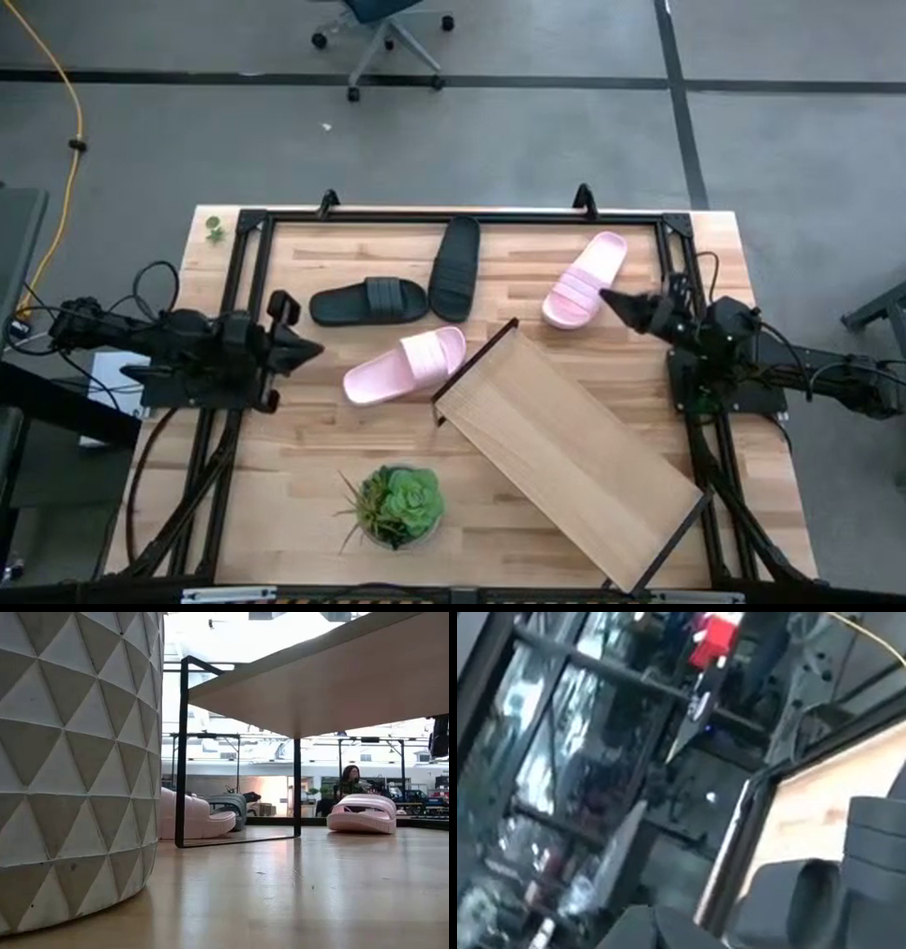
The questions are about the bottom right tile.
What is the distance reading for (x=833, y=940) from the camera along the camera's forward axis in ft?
1.44

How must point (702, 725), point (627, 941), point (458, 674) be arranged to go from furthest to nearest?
point (458, 674)
point (702, 725)
point (627, 941)

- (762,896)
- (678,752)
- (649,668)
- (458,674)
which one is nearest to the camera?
(762,896)

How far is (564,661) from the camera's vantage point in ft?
12.79

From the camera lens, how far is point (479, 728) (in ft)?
12.29

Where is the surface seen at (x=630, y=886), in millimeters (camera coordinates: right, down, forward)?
(-113, 230, 1172)

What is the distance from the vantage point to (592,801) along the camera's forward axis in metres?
3.88

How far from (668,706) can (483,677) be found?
4.314 feet

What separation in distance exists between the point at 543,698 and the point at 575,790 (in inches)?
27.24

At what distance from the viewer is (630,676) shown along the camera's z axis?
388.2 centimetres

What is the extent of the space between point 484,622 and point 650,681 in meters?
1.21

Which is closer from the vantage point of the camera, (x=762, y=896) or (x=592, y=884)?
(x=762, y=896)

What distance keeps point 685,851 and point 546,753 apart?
4.090ft

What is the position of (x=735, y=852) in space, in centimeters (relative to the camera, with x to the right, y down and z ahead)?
(7.8, 10.8, 81.9)

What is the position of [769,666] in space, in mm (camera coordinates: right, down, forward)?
(594, -786, 4038)

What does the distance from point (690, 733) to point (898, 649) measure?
1.20 meters

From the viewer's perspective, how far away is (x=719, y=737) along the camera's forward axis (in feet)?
10.88

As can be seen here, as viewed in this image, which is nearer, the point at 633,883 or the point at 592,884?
the point at 633,883

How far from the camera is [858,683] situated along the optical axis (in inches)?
132.65

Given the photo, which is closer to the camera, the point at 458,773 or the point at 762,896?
the point at 762,896

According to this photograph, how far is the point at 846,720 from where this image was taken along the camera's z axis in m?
0.71

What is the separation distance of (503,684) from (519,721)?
11.15 inches

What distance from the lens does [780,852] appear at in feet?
2.29
